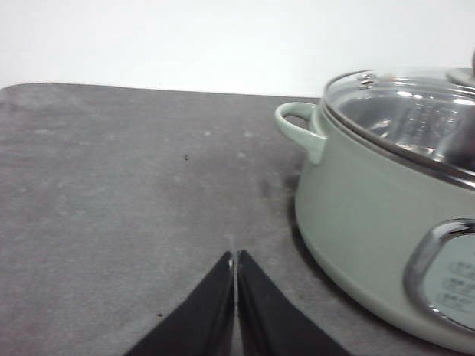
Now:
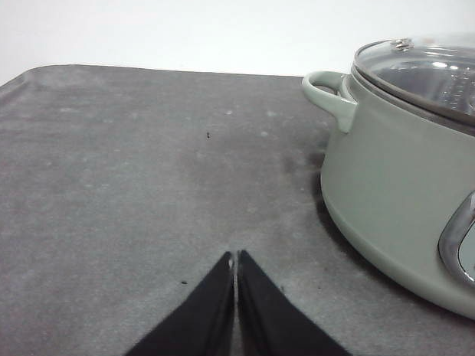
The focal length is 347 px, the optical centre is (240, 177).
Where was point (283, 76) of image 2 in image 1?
[260, 96]
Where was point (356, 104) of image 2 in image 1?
[325, 139]
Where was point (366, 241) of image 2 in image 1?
[337, 269]
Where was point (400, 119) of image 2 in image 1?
[365, 156]
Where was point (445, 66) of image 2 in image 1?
[409, 95]
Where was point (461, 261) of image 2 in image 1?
[425, 292]
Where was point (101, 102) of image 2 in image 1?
[78, 124]
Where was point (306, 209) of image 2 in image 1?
[282, 234]
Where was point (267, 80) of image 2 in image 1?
[245, 99]
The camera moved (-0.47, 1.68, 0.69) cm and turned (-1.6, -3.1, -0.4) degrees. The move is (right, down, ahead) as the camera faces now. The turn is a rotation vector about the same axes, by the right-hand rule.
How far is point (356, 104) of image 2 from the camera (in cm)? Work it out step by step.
Same point in image 1: (325, 139)
Lens distortion: small
Without the rotation = (325, 139) rotated by (1.6, 3.1, 0.4) degrees = (346, 129)
Shift in y = 129 − 104 = 25 px
Pixels from centre = 129 − 177 = -48 px
Depth = (focal length × move down − pixels from centre × move ahead) / shift = (347 × 1.68 − (-48) × 0.69) / 25 = (582.96 − (-33.12)) / 25 = 616.08 / 25 = 24.6 cm
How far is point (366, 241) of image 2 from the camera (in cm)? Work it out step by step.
Same point in image 1: (337, 269)
Lens distortion: small
Without the rotation = (337, 269) rotated by (1.6, 3.1, 0.4) degrees = (356, 261)
Shift in y = 261 − 241 = 20 px
Pixels from centre = 261 − 177 = 84 px
Depth = (focal length × move down − pixels from centre × move ahead) / shift = (347 × 1.68 − 84 × 0.69) / 20 = (582.96 − 57.96) / 20 = 525 / 20 = 26.2 cm
